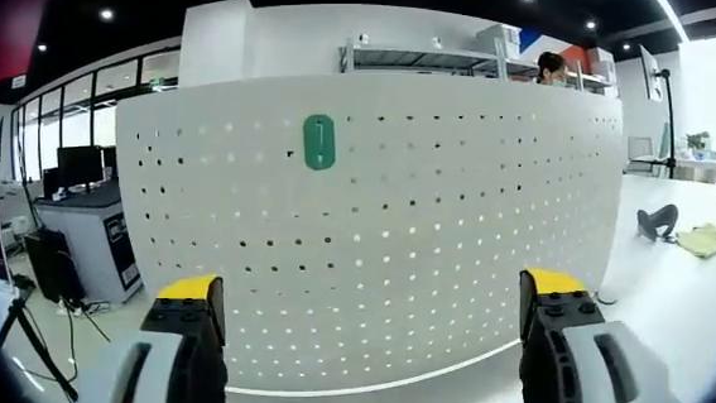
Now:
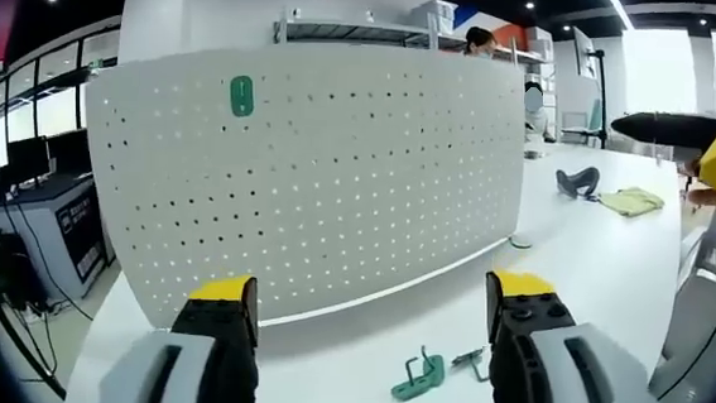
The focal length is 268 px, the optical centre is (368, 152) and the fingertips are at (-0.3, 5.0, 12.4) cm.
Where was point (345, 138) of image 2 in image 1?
[423, 178]
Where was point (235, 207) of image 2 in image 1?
[300, 262]
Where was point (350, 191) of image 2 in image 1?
[430, 241]
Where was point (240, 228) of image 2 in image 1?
[304, 283]
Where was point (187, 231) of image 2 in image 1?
[238, 280]
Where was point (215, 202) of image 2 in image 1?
[277, 250]
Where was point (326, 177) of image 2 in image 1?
[404, 224]
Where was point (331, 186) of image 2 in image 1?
[409, 235]
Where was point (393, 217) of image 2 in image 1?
[479, 272]
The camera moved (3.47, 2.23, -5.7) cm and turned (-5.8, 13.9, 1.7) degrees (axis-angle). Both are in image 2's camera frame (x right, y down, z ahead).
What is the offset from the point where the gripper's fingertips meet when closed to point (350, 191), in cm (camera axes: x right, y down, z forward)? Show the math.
Same point in image 1: (430, 241)
Lens distortion: too large to triangulate
Depth ≈ 33.6 cm
Right of the camera = (x − centre x) × depth / focal length = (350 − 368) × 33.6 / 268 = -2.3 cm
Down from the camera = (y − centre y) × depth / focal length = (191 − 152) × 33.6 / 268 = 4.9 cm
From the fingertips = (right, down, depth) − fingertips = (-2.3, 4.9, 33.6) − (-0.3, 5.0, 12.4) = (-2.0, -0.1, 21.2) cm
Between the fingers? no
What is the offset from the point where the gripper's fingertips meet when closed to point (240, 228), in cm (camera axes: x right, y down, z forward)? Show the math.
Same point in image 1: (304, 283)
Lens distortion: too large to triangulate
Depth ≈ 28.4 cm
Right of the camera ≈ -15.2 cm
Down from the camera ≈ 9.0 cm
From the fingertips = (right, down, depth) − fingertips = (-15.2, 9.0, 28.4) − (-0.3, 5.0, 12.4) = (-14.9, 4.0, 16.0) cm
Between the fingers? no
